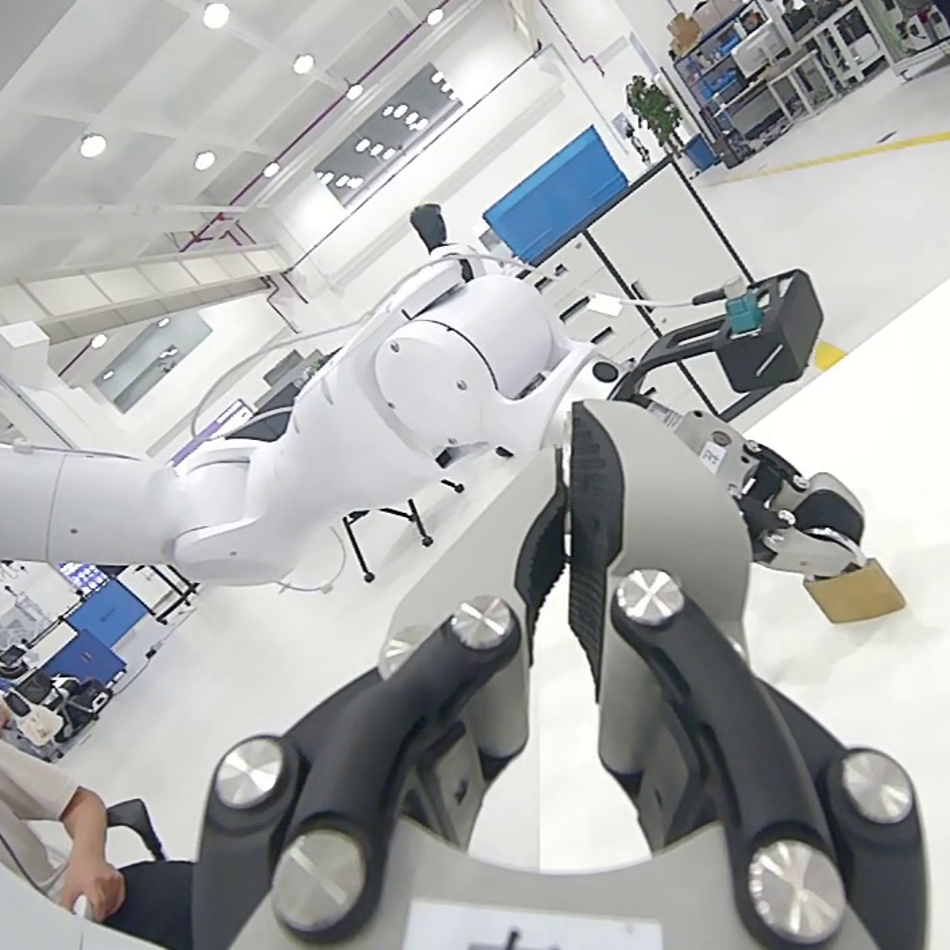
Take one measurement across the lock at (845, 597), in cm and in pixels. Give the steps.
True span ≈ 4.3 cm
Edge pixels: (816, 605), (895, 586)
Apparent span = √((895 - 816)² + (605 - 586)²) = 81 px
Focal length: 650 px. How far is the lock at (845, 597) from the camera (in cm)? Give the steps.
Depth = focal length × true span / apparent span = 650 × 4.3 / 81 = 34.5 cm
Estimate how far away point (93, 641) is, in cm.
426.9
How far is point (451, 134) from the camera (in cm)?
515.1
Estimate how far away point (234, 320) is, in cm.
522.9
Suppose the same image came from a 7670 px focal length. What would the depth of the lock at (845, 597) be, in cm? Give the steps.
Depth = focal length × true span / apparent span = 7670 × 4.3 / 81 = 407.2 cm
